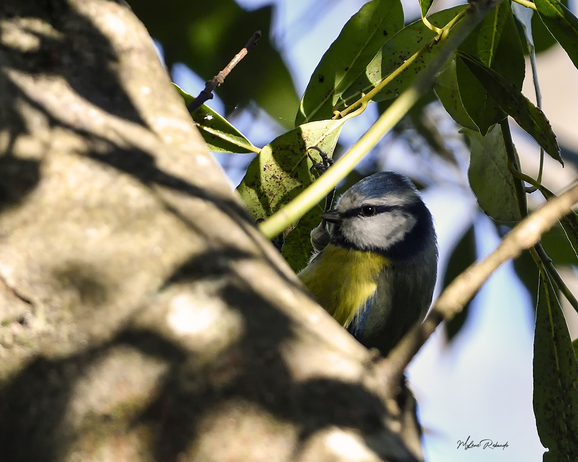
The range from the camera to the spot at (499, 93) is 22.0 centimeters.
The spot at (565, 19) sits 22.0 centimeters from the camera.
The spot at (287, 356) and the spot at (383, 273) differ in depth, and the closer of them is the spot at (287, 356).
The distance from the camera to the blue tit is 30.4 centimeters.
